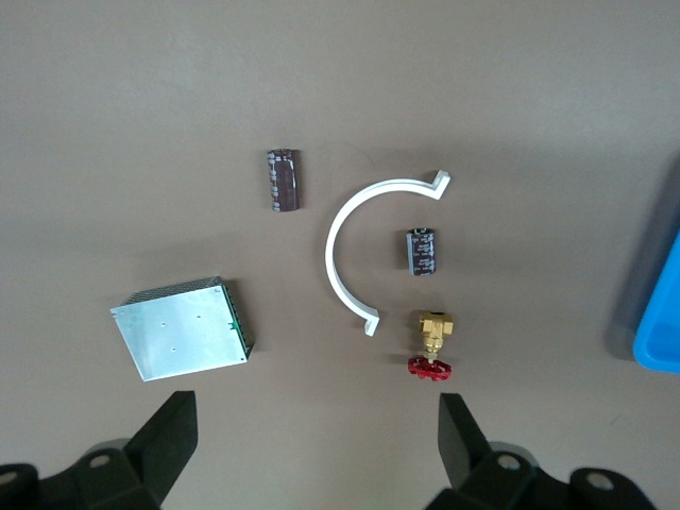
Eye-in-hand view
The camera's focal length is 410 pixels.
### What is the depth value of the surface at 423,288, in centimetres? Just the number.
48.1

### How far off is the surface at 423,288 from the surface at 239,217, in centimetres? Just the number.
22.4

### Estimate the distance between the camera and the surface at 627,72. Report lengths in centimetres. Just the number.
40.5

